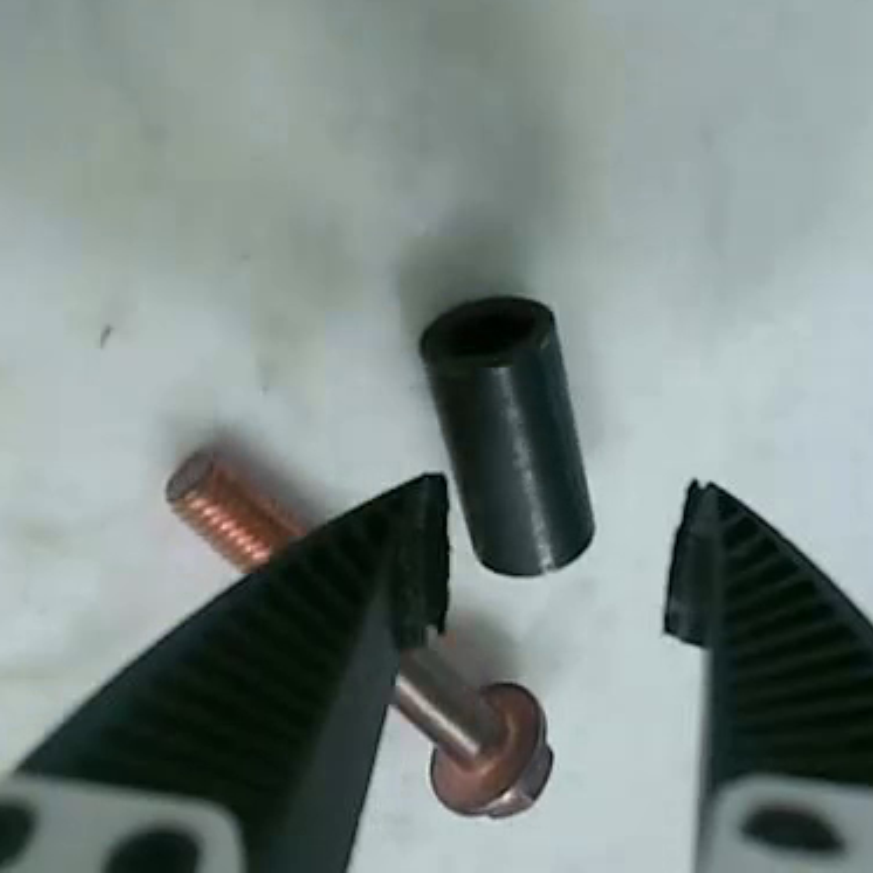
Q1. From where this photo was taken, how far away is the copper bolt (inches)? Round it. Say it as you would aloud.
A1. eight inches

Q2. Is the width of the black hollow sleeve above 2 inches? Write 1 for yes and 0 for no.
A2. 0

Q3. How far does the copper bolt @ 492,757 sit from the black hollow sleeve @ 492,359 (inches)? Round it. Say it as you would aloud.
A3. three inches

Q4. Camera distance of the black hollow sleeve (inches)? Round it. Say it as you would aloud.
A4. six inches

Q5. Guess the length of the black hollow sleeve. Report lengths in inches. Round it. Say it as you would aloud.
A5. two inches

